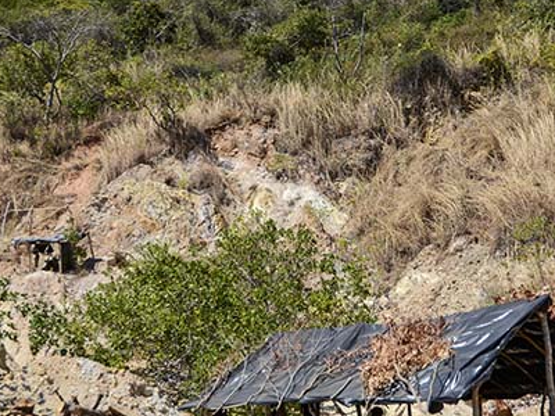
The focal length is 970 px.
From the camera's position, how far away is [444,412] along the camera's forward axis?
49.2 ft

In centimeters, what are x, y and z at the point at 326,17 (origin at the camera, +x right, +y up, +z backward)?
(141, 554, -2843)

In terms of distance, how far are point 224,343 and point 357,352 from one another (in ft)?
10.0

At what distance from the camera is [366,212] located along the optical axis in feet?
64.5

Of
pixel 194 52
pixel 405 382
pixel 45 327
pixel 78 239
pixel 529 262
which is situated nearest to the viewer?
pixel 405 382

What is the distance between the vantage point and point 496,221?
17.9 m

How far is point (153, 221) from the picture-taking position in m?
20.9

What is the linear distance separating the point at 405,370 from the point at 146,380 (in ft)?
14.4

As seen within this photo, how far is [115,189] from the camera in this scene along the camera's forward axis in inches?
856

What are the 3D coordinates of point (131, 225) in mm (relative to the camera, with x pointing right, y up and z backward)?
(-3179, -378, -20955)

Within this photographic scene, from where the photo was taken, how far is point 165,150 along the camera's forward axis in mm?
22270

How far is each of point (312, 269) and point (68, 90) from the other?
11.5 meters

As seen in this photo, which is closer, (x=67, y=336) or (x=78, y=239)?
(x=67, y=336)

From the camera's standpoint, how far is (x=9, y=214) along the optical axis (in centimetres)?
2223

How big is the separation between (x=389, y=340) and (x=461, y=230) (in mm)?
8525

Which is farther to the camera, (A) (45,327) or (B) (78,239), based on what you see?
(B) (78,239)

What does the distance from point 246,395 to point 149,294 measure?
335 centimetres

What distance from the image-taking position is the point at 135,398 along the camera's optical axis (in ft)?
39.6

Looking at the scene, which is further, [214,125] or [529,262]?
[214,125]

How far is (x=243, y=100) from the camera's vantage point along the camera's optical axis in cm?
2310

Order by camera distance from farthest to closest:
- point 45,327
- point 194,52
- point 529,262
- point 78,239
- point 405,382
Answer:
point 194,52, point 78,239, point 529,262, point 45,327, point 405,382

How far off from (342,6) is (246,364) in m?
24.5

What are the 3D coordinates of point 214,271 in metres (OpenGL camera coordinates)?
(-0.92, -0.91, -14.12)
